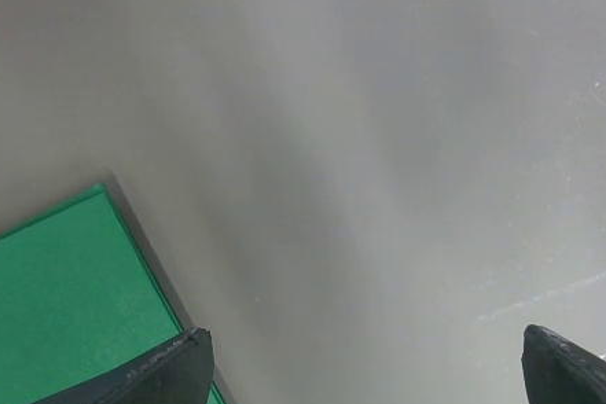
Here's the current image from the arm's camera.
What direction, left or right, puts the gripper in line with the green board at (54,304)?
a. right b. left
b
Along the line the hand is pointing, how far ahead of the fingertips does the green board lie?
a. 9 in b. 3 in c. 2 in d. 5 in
b
